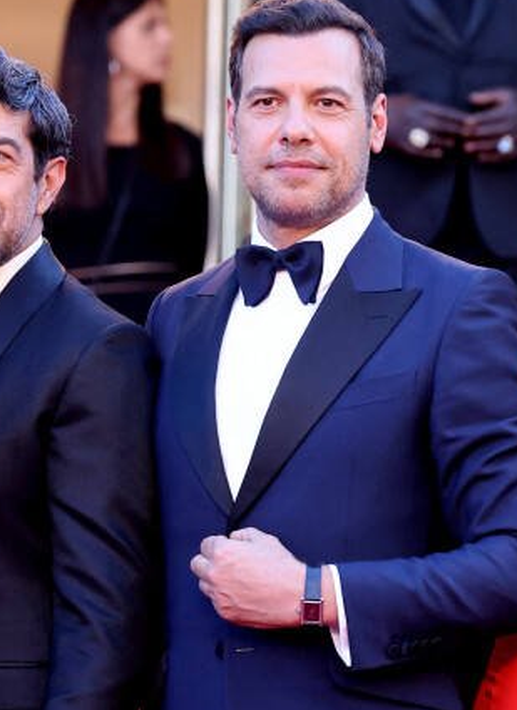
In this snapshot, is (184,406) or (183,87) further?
(183,87)

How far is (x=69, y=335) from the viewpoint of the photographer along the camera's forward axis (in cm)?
563

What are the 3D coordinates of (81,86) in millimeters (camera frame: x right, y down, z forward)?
(-467, -708, 10583)

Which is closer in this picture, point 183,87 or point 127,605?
point 127,605

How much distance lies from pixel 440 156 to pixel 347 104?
2986 millimetres

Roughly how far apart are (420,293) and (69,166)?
467 centimetres

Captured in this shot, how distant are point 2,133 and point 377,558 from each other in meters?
1.01

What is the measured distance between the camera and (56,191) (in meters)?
6.18

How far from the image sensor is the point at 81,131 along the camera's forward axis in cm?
1040

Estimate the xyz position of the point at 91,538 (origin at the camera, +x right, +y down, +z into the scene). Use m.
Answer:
(-0.23, 0.25, 5.44)

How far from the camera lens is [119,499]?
18.0 ft

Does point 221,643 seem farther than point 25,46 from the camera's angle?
No

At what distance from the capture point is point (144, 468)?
219 inches

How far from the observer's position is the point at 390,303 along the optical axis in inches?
215

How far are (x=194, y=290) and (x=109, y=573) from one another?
613 millimetres

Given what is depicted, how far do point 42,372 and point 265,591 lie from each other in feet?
2.24

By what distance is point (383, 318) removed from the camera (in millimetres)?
5428

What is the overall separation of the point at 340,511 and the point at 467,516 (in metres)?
0.17

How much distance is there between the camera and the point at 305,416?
17.4 feet

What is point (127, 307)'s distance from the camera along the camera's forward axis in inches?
401

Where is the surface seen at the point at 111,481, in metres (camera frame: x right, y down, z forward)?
(-0.20, 0.17, 5.48)
